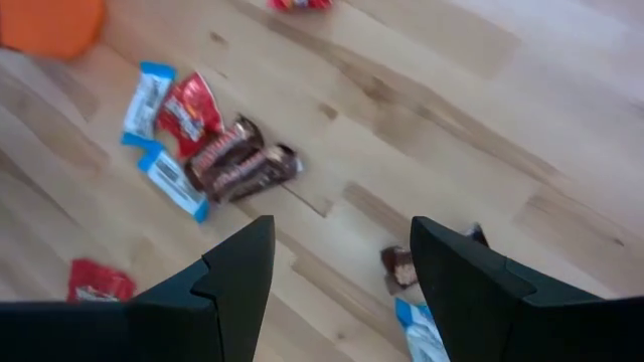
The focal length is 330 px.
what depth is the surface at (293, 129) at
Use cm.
31.2 centimeters.

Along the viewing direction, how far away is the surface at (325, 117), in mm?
304 millimeters.

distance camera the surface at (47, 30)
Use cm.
32.3 centimeters.

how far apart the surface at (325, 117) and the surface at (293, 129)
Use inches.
1.3 inches.

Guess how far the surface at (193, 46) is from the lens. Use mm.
342 millimeters.

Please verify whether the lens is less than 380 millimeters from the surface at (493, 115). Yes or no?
Yes.

